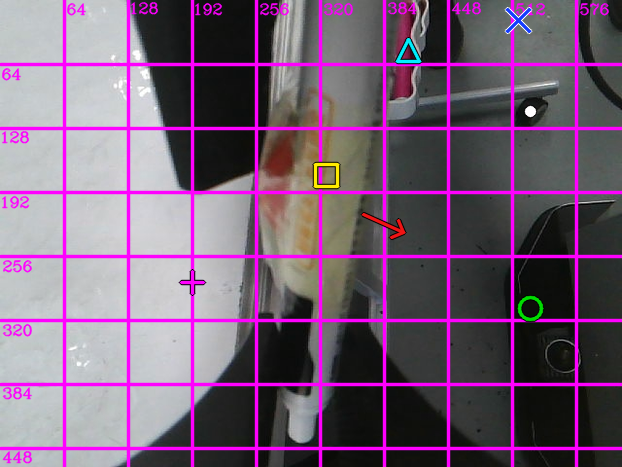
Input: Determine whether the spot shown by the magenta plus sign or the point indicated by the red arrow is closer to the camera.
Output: spot shown by the magenta plus sign
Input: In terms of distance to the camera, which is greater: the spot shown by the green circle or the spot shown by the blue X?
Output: spot shown by the blue X
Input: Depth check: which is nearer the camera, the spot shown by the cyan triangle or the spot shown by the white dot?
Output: spot shown by the cyan triangle
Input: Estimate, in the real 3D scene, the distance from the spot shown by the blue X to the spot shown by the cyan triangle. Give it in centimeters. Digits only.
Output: 92.6
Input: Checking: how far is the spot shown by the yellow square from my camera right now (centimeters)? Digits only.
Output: 8.3
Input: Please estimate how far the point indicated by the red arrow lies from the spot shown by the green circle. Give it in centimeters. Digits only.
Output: 32.3
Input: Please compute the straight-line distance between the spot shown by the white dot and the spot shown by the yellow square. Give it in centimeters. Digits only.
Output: 107.9
